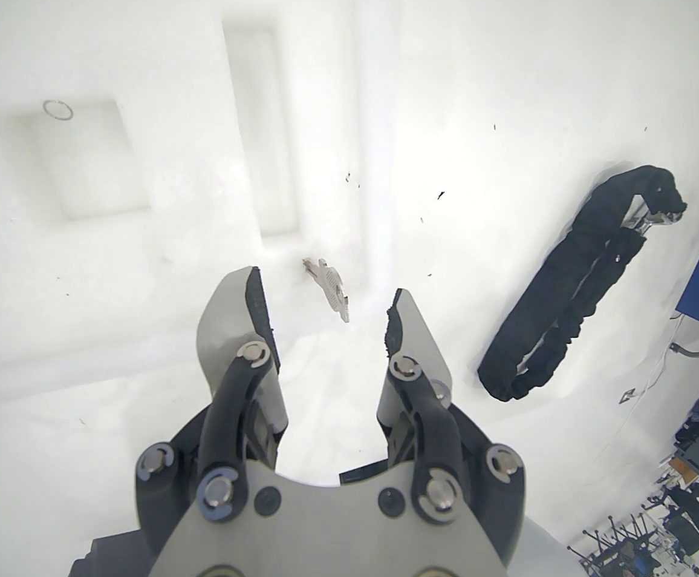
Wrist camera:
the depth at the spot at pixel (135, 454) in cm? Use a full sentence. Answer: The distance between the lens and the spot at pixel (135, 454) is 21 cm.
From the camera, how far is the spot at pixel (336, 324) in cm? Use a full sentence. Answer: From the lens, the spot at pixel (336, 324) is about 23 cm away.
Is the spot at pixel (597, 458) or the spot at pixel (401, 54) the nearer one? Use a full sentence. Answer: Between the spot at pixel (401, 54) and the spot at pixel (597, 458), the nearer to the camera turns out to be the spot at pixel (401, 54).
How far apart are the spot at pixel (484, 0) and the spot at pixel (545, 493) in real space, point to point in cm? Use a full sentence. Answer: In the real scene, the spot at pixel (484, 0) and the spot at pixel (545, 493) are separated by 343 cm, point to point.
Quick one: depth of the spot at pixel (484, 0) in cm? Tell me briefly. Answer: The depth of the spot at pixel (484, 0) is 16 cm.
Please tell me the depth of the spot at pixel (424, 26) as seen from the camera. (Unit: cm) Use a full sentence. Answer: The distance between the lens and the spot at pixel (424, 26) is 16 cm.
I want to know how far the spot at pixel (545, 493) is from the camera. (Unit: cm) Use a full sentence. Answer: The range from the camera to the spot at pixel (545, 493) is 244 cm.
